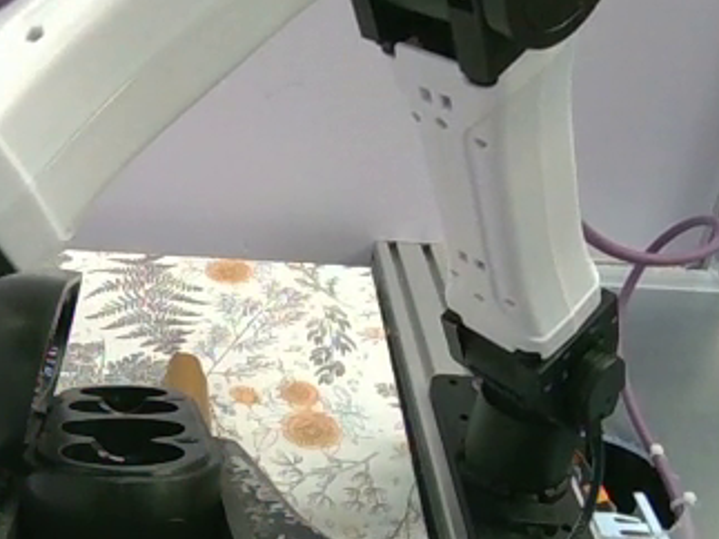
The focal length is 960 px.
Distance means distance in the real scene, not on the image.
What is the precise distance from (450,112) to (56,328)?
1.009 feet

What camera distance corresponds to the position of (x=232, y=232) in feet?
2.871

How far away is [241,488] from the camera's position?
115 millimetres

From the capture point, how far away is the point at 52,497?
0.103 metres

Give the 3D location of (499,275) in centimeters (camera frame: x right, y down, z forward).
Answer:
(6.2, 0.3, 47.9)

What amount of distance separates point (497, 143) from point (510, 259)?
74mm

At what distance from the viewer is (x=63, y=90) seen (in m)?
0.245

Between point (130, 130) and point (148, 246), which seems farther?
point (148, 246)

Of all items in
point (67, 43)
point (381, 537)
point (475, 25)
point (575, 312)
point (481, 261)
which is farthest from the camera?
point (381, 537)

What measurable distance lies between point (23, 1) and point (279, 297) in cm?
55.7

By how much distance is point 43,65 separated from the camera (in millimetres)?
239

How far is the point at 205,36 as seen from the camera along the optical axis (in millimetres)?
274

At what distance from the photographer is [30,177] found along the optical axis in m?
0.241

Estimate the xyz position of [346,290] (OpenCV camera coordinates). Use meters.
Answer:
(-0.015, 0.018, 0.823)

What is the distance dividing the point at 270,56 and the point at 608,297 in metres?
0.382

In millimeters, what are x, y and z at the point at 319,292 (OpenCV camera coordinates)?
(-36, 20, 813)

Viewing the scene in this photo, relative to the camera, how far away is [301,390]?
0.693m

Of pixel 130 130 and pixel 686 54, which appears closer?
pixel 130 130

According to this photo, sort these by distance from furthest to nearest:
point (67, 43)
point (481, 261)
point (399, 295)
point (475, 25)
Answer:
point (399, 295), point (481, 261), point (475, 25), point (67, 43)

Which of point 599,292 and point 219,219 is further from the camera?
point 219,219

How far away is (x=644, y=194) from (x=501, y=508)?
406 mm

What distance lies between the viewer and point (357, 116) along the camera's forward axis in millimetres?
840

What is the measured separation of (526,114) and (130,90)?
19.0 cm
